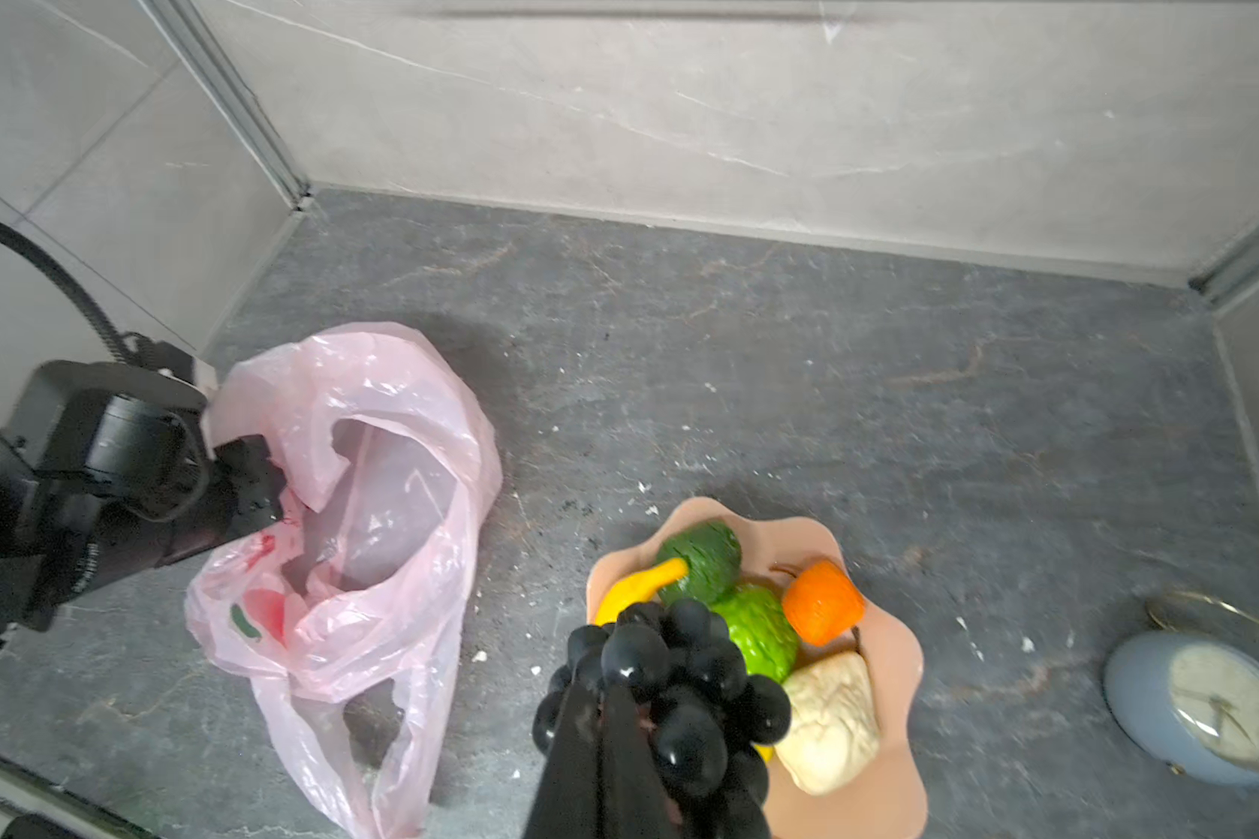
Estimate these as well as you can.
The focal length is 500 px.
Judging from the image, how far is the dark green avocado @ (x=702, y=560) from the orange @ (x=823, y=601)?
Answer: It's about 88 mm.
Do you know how wide the orange @ (x=823, y=601) is?
Answer: About 52 mm, judging by the image.
